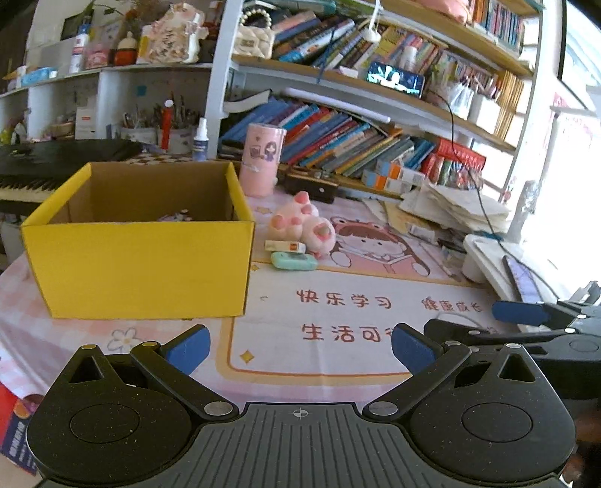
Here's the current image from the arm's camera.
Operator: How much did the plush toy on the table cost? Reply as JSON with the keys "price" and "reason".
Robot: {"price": null, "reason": "The photo can't show what the plush toy cost."}
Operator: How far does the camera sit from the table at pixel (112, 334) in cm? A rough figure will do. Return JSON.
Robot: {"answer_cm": 23}
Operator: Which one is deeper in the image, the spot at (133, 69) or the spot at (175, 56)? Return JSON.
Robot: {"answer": "spot at (133, 69)"}
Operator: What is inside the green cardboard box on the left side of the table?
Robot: The box is yellow, not green; a small, unclear item is inside.
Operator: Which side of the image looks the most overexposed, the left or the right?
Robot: The right side
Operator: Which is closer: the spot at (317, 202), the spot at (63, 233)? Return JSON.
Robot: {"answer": "spot at (63, 233)"}
